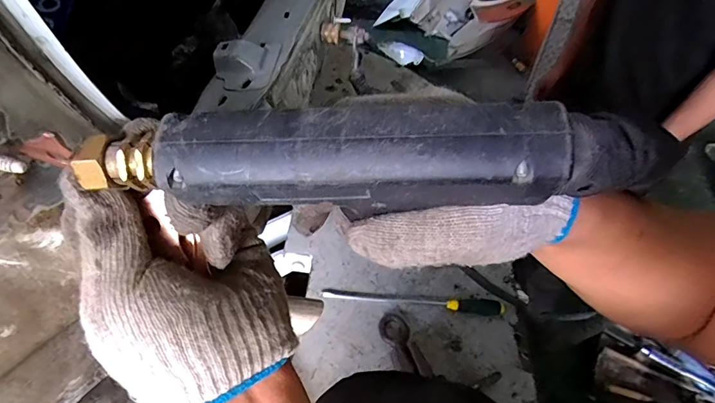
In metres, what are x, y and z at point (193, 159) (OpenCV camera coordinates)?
(-0.066, -0.017, 0.173)

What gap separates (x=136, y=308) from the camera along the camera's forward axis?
18.7 cm

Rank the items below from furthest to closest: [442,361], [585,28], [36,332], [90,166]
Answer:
[585,28], [442,361], [36,332], [90,166]

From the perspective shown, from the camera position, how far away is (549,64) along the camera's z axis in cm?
222.0

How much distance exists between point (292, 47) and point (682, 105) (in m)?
1.165

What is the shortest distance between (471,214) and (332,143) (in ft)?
0.242

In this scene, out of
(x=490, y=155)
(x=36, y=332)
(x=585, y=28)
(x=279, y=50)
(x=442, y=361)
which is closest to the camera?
(x=490, y=155)

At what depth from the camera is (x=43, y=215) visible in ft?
0.712

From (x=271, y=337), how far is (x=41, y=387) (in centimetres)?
16.9

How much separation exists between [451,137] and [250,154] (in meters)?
0.079

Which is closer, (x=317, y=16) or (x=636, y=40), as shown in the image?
(x=317, y=16)

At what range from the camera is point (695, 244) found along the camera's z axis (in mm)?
292

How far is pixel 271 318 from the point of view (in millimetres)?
221

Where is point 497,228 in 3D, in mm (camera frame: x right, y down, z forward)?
(65, 13, 200)

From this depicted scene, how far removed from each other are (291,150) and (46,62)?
0.139 metres

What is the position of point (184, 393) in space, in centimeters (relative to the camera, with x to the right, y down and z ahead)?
(-7.8, 8.6, 19.3)

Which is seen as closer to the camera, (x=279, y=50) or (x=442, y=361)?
(x=279, y=50)

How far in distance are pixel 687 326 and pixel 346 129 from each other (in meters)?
0.303

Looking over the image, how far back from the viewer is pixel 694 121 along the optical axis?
1171 mm

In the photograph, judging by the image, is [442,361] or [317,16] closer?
[317,16]

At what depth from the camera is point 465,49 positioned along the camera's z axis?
2.626 metres

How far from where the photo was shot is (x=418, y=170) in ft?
0.541

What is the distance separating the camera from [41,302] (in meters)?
0.244
